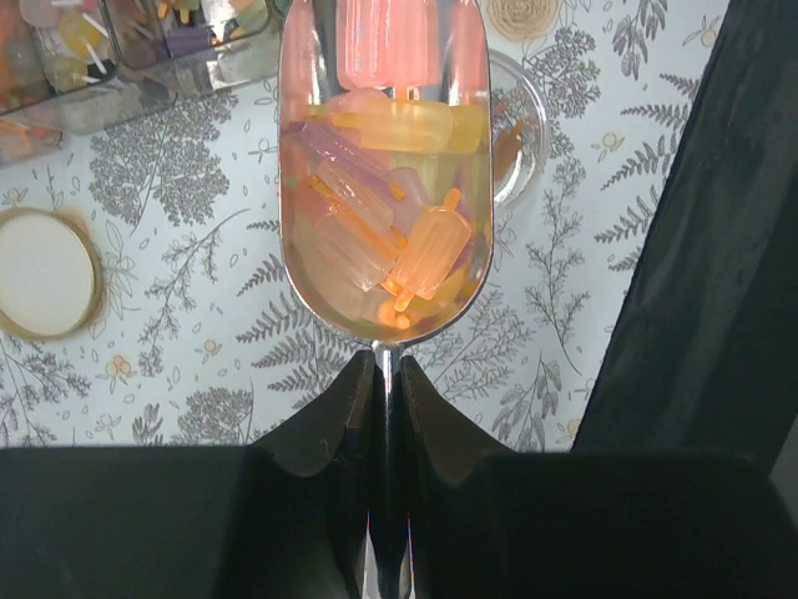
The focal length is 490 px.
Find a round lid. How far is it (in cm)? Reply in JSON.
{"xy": [51, 280], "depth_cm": 31.6}
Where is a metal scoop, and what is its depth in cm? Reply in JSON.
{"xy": [387, 181], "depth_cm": 12.6}
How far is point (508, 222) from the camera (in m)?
0.291
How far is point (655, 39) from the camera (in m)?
0.269
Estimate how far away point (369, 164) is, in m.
0.126
